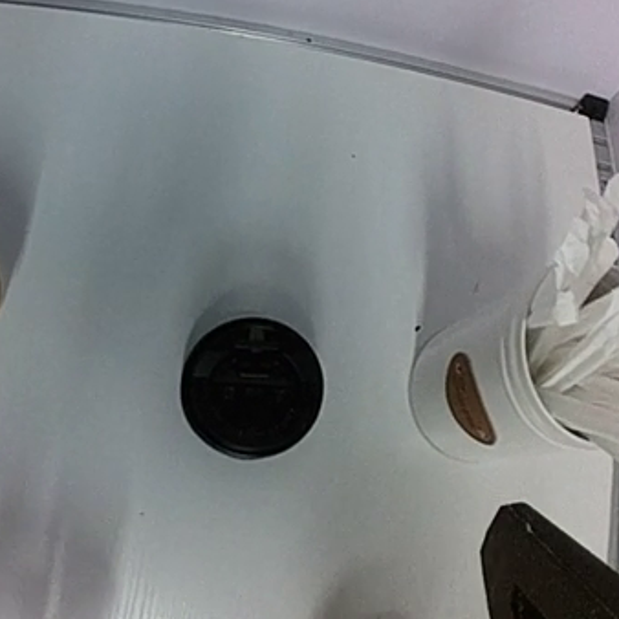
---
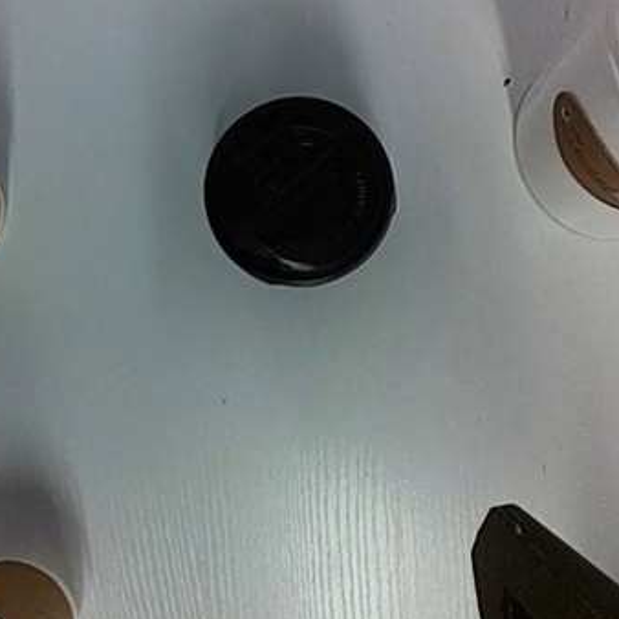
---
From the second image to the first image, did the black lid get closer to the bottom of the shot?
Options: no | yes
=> yes
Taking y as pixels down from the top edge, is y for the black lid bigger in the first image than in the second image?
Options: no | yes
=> yes
